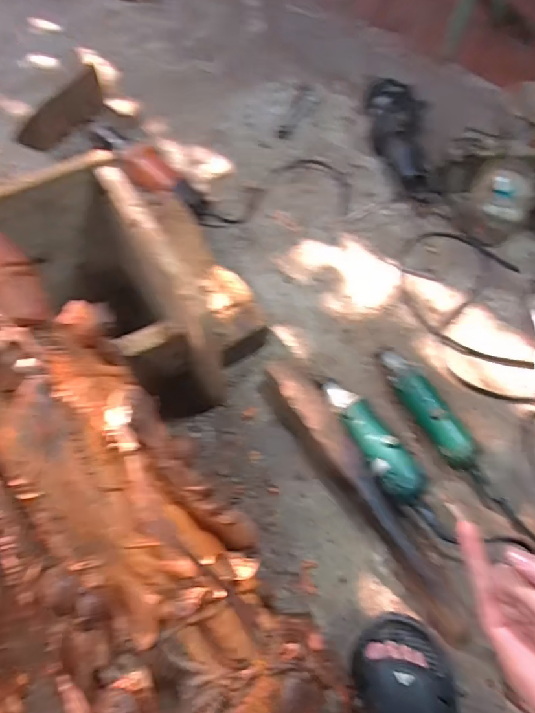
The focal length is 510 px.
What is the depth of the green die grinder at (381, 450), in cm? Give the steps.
Edges: (332, 381), (414, 503)
True size parallel to the image plane ≈ 19.8 cm
Size in pixels = √((414 - 332)² + (503 - 381)²) = 147 px
Depth = focal length · true size / size in pixels = 510 · 19.8 / 147 = 68.7 cm
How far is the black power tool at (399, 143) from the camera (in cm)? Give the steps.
Edges: (403, 82), (406, 192)
True size parallel to the image plane ≈ 21.7 cm
Size in pixels = √((406 - 403)² + (192 - 82)²) = 110 px
Depth = focal length · true size / size in pixels = 510 · 21.7 / 110 = 100.6 cm
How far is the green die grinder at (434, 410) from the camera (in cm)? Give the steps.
Edges: (381, 350), (471, 468)
True size parallel to the image plane ≈ 20.7 cm
Size in pixels = √((471 - 381)² + (468 - 350)²) = 148 px
Depth = focal length · true size / size in pixels = 510 · 20.7 / 148 = 71.3 cm
